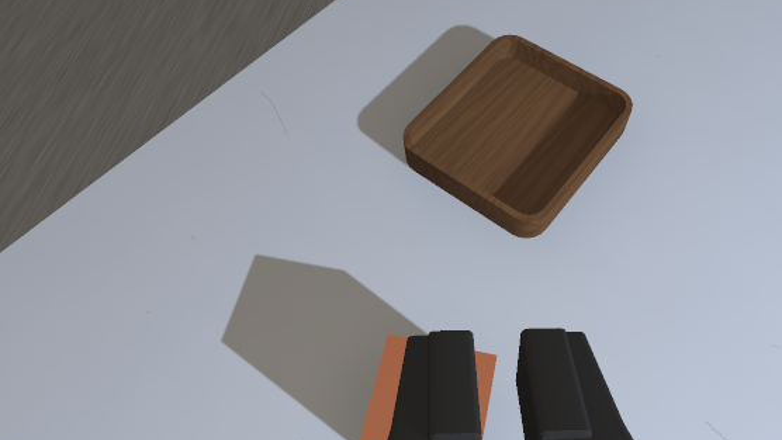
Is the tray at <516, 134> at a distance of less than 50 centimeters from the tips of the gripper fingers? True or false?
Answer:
True
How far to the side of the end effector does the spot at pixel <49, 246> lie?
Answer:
20 centimeters left
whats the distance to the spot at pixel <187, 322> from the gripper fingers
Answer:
About 21 centimeters
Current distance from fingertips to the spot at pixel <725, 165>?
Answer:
About 25 centimeters
